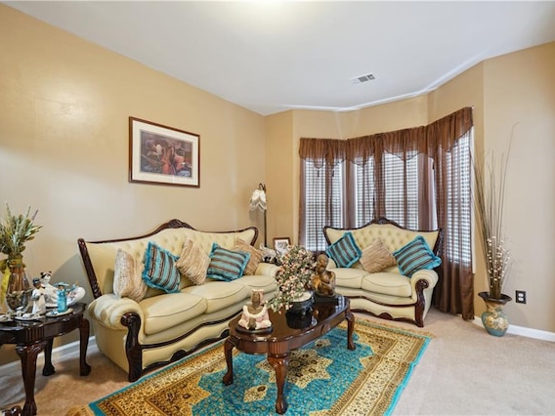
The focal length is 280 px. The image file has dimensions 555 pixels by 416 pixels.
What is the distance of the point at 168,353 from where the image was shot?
2424 millimetres

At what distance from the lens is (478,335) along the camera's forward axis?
2.88 m

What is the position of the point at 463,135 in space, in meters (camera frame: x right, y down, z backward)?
(2.29, -0.89, -3.36)

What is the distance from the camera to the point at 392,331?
9.80 ft

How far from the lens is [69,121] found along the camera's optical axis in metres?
2.79

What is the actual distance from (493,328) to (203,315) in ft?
9.72

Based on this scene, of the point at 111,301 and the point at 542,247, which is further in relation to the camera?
the point at 542,247

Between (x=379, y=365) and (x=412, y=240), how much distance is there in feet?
6.11

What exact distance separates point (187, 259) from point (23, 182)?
1563mm

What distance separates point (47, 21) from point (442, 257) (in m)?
5.02

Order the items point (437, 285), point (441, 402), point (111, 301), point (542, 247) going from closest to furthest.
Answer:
point (441, 402) → point (111, 301) → point (542, 247) → point (437, 285)

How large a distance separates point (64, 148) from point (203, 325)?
2.16m

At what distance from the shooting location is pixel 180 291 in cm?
294

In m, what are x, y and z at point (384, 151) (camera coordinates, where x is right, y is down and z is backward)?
(1.68, -0.88, -4.33)

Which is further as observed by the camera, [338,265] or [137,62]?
[338,265]

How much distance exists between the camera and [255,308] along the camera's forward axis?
2.05 meters

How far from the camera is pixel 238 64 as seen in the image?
3337 mm

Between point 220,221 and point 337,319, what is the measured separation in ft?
8.16

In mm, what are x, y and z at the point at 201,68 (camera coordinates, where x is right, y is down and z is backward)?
(-917, -1698, -3448)

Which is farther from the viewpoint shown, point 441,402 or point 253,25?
point 253,25

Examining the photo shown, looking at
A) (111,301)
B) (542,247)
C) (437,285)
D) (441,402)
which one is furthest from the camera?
(437,285)

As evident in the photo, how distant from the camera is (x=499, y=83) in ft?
9.99

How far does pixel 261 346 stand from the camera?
1.88 m
